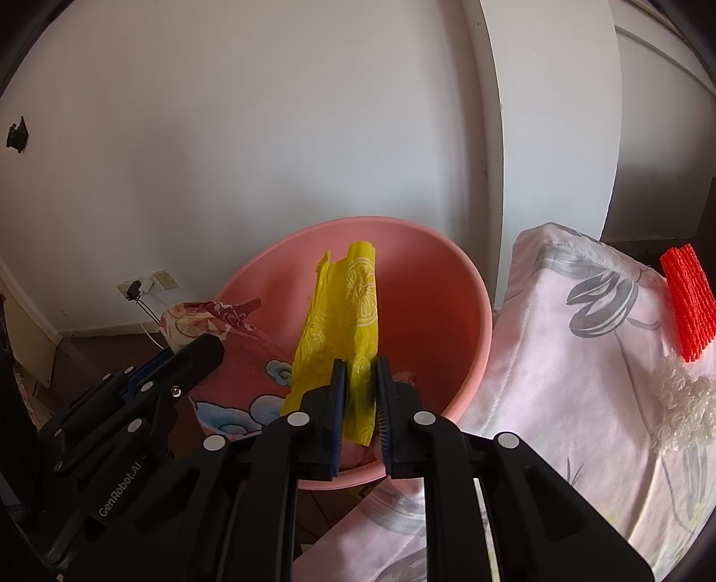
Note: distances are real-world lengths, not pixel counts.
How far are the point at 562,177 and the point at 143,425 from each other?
0.594 m

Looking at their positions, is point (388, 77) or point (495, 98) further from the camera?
point (388, 77)

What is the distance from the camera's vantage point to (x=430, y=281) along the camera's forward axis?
0.230 meters

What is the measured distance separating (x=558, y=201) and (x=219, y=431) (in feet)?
1.942

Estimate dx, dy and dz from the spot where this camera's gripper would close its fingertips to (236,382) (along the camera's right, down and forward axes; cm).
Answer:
(-6.7, 1.0, 0.2)

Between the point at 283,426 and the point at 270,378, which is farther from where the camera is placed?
the point at 270,378

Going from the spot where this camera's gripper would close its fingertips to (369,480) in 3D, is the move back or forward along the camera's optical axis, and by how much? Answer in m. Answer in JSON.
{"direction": "back", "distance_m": 0.020}

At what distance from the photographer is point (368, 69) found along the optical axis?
370 millimetres

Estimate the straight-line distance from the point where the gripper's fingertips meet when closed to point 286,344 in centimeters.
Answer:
18.6

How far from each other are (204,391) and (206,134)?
0.584 m

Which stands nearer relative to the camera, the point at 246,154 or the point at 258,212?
the point at 246,154

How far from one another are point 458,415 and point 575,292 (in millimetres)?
147

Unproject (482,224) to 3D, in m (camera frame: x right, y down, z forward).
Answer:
(0.290, -0.167, 0.592)

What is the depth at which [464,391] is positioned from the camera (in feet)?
0.399

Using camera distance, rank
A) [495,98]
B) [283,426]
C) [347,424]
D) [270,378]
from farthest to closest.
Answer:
[495,98]
[270,378]
[347,424]
[283,426]

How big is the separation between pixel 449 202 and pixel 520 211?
16.9cm

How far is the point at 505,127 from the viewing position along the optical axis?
0.330 metres

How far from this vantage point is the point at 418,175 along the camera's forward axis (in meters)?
0.525

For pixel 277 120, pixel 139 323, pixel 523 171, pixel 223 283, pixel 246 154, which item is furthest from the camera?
pixel 139 323

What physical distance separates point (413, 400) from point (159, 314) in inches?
49.14

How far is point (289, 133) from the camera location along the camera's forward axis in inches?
18.63

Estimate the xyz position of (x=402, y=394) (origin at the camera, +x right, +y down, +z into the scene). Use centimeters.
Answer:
(1.6, 3.6, 9.5)

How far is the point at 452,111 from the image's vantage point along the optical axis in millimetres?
414

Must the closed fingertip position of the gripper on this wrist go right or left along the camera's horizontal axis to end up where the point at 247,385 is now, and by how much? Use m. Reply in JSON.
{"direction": "left", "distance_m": 0.061}

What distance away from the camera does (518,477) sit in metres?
0.051

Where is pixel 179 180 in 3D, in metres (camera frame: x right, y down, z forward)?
(-0.455, -0.291, 0.544)

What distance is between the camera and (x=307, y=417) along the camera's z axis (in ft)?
0.261
